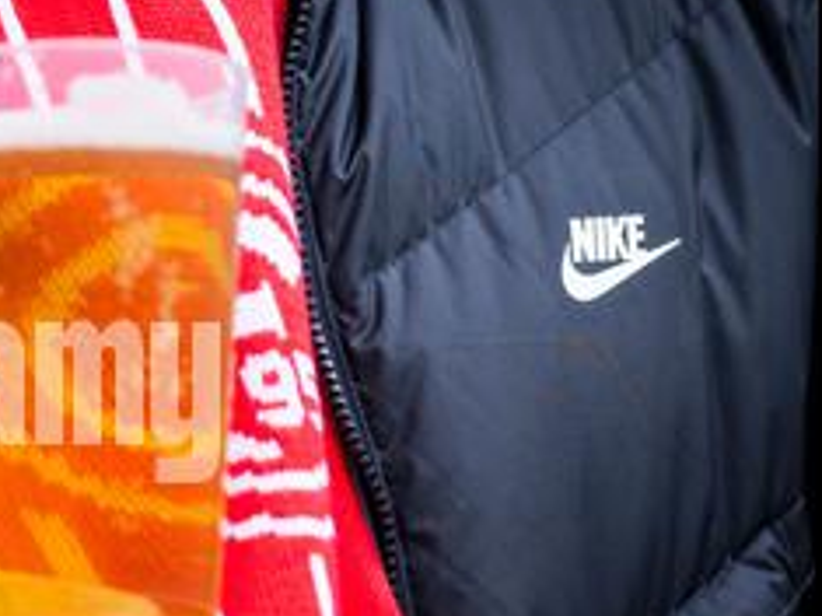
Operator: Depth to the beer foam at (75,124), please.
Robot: 78.4 centimeters
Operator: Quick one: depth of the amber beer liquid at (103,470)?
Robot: 80.7 centimeters
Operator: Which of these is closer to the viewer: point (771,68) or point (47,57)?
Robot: point (47,57)
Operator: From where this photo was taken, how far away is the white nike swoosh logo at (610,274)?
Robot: 105.1 centimeters
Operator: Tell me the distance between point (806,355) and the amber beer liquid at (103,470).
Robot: 39.6 centimeters
